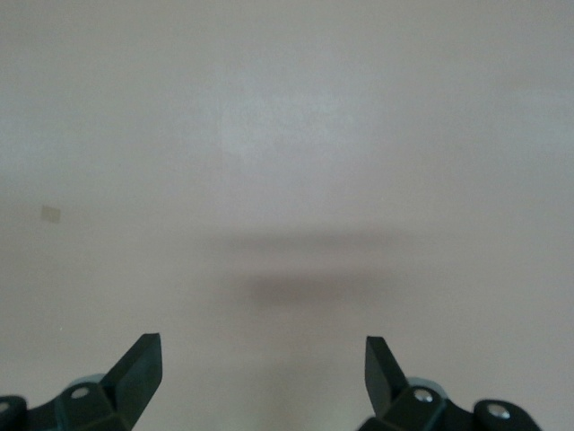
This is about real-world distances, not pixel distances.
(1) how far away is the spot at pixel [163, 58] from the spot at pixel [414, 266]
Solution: 50.9 centimeters
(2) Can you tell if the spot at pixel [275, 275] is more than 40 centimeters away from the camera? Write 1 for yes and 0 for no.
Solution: 1
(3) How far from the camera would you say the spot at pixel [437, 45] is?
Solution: 52.0 centimeters
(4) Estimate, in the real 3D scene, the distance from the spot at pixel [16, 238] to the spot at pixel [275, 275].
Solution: 42.5 centimeters
